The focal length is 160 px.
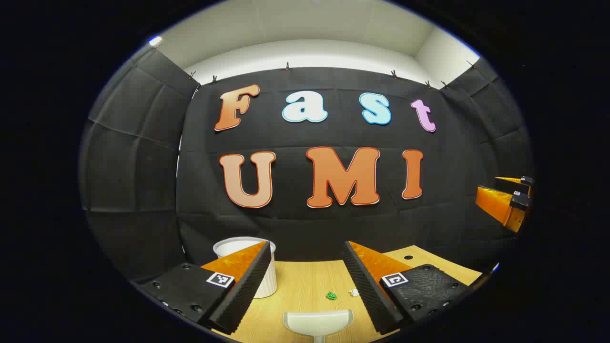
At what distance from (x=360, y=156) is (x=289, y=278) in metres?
0.68

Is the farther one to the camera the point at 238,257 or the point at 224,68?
the point at 224,68

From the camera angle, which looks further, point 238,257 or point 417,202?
point 417,202

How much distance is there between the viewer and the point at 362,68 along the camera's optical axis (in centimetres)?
77.0

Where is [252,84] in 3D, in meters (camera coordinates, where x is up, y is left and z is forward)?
(0.596, 0.305, 0.714)

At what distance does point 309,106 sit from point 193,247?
1.07 m

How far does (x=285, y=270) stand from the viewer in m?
0.55

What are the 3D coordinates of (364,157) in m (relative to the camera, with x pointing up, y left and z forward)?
(0.082, -0.271, 0.646)

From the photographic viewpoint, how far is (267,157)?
2.138ft

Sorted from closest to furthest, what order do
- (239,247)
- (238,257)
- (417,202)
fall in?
(238,257) → (239,247) → (417,202)

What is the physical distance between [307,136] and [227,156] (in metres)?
0.39

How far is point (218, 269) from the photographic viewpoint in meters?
0.07

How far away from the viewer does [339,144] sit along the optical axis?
0.66 m

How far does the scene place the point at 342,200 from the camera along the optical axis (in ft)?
2.07

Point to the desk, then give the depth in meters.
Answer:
(305,286), 0.425 meters

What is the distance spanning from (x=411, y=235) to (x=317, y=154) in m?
0.72

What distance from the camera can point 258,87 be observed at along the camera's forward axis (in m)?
0.70

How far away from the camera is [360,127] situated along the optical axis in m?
0.67
